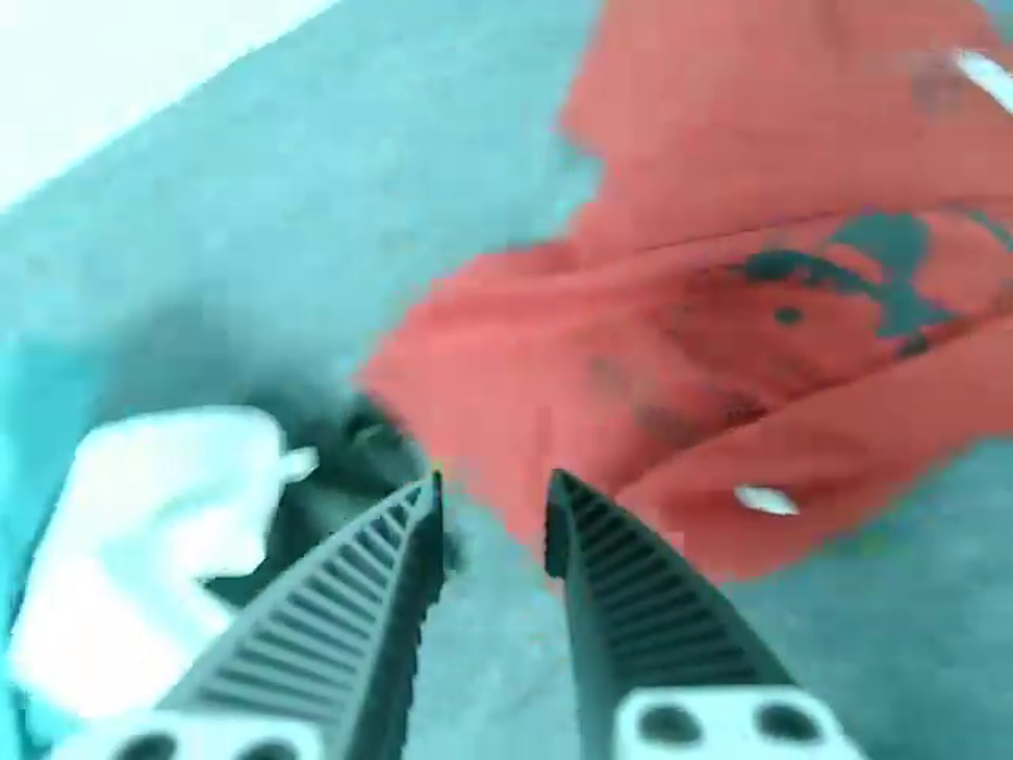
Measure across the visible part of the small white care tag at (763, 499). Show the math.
Real size ≈ 2.3 cm
Edge pixels: (734, 493), (796, 506)
Size in pixels = √((796 - 734)² + (506 - 493)²) = 63 px
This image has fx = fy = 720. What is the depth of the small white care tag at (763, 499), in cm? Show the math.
Depth = focal length · real size / size in pixels = 720 · 2.3 / 63 = 26.3 cm
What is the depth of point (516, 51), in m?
0.324
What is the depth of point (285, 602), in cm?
9.4
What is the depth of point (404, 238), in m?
0.331
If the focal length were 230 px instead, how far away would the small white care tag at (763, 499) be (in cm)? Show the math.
Depth = focal length · real size / size in pixels = 230 · 2.3 / 63 = 8.4 cm
